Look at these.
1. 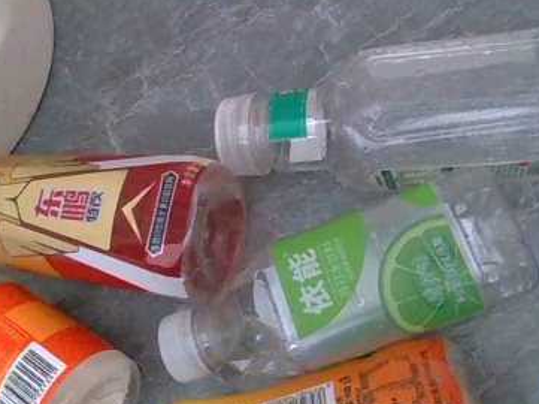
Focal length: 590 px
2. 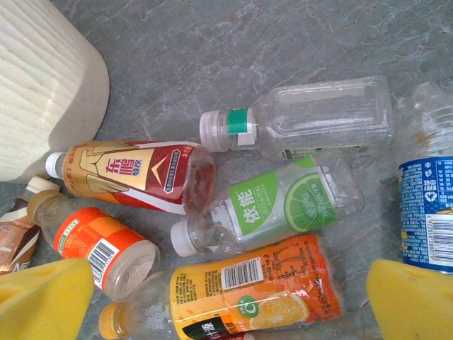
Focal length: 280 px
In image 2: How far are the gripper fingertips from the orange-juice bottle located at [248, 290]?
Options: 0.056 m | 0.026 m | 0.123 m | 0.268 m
0.123 m
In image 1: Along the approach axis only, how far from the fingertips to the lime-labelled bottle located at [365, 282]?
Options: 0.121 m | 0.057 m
0.121 m
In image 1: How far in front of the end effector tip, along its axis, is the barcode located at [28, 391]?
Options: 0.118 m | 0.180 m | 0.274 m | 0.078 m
0.118 m
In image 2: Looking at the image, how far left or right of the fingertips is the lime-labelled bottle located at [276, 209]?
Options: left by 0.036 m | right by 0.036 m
right by 0.036 m
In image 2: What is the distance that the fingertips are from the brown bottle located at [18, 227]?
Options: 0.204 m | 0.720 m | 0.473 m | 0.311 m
0.311 m
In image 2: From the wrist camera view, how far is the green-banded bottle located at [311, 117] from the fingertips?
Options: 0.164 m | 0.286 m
0.164 m
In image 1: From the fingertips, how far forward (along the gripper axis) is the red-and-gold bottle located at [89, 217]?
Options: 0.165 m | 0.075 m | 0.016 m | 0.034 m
0.165 m
